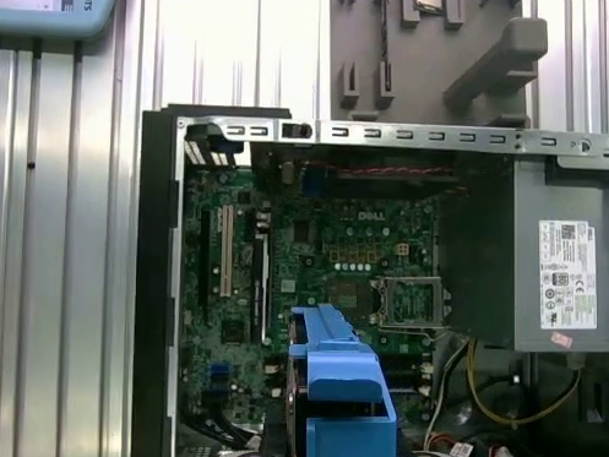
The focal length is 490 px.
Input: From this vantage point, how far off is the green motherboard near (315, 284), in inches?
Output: It's roughly 18.6in from the lens.
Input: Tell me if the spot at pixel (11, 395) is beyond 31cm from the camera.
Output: yes
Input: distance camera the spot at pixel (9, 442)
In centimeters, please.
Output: It's 44.8cm away.
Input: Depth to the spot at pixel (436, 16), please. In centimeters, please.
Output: That's 51.5cm.
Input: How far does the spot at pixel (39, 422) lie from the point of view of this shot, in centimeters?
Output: Roughly 45.3cm from the viewpoint.
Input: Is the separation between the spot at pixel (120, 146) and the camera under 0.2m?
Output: no
